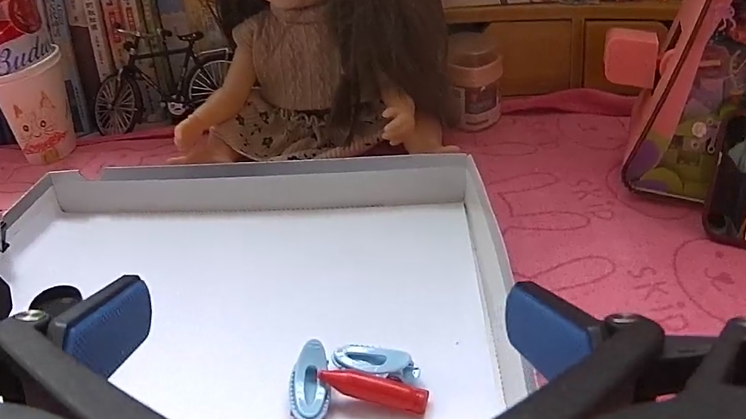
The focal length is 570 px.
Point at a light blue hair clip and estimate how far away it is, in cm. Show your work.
Pixel: (379, 362)
Endpoints: (334, 351), (418, 369)
Size in the image = √((418 − 334)² + (369 − 351)²) = 86 px
Real size ≈ 3.7 cm
Depth = focal length × real size ÷ size in the image = 570 × 3.7 ÷ 86 = 24.5 cm
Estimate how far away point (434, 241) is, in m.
0.322
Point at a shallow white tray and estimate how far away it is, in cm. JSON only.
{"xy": [254, 260], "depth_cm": 32.5}
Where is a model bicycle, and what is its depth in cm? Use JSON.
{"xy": [119, 97], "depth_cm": 52.6}
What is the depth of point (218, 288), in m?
0.303
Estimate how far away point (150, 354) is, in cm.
25.6
